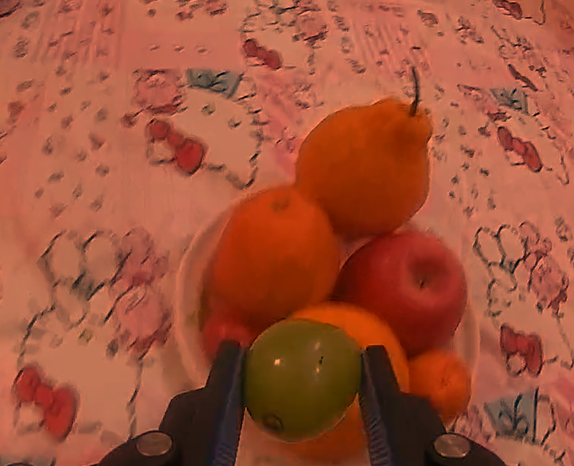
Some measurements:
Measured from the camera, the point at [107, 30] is 39.8 cm away.
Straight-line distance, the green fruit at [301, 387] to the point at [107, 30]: 41.5 cm.
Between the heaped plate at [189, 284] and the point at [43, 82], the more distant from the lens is the point at [43, 82].
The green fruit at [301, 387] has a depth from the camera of 10.5 cm.
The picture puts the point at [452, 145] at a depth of 41.9 cm.
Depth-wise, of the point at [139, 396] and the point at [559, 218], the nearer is the point at [139, 396].
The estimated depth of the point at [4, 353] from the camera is 23.2 cm.
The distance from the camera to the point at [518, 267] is 36.0 cm.
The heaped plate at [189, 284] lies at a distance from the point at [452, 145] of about 28.5 cm.
